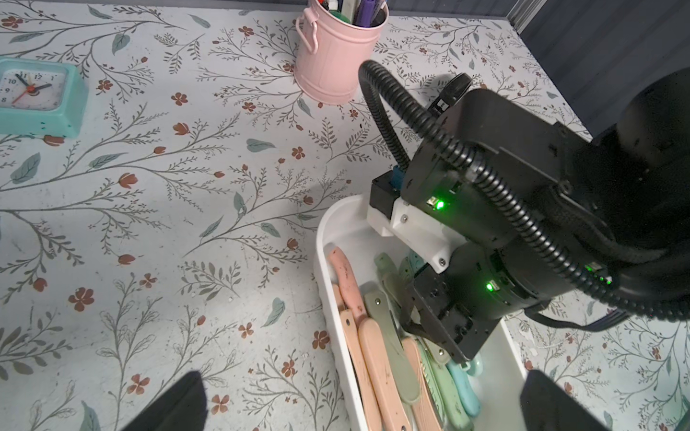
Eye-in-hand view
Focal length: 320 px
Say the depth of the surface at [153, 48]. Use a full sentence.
The camera's distance to the surface at [153, 48] comes out to 38.9 centimetres.
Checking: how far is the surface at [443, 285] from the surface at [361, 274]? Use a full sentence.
The distance from the surface at [443, 285] to the surface at [361, 274] is 11.1 centimetres.
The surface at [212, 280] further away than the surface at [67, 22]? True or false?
false
